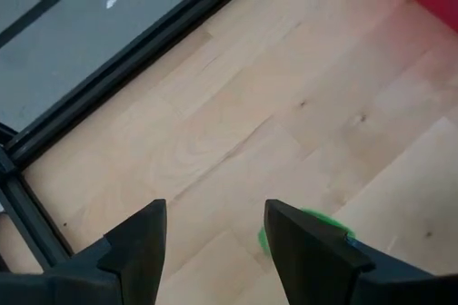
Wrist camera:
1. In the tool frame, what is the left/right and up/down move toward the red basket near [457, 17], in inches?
Go 8.4 inches to the right and 3.5 inches up.
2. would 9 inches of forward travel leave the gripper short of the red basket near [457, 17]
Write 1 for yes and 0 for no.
0
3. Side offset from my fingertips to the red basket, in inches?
Just about 8.4 inches to the right.
